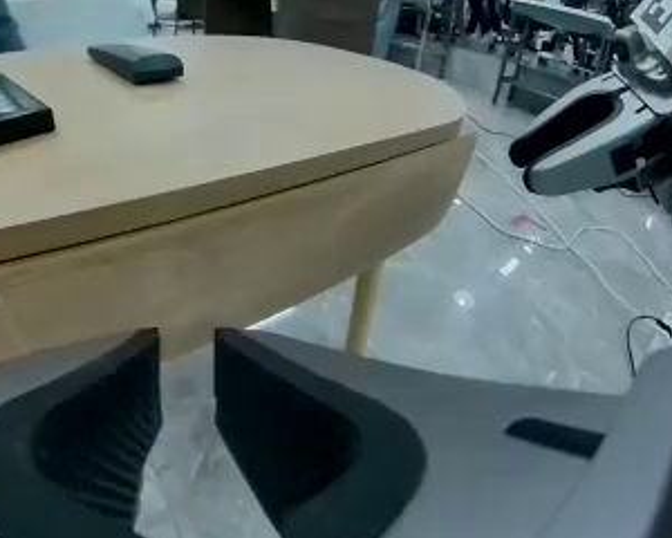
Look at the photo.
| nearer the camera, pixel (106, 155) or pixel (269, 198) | pixel (106, 155) |
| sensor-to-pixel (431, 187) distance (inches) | 13 |
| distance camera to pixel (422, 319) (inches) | 30 |
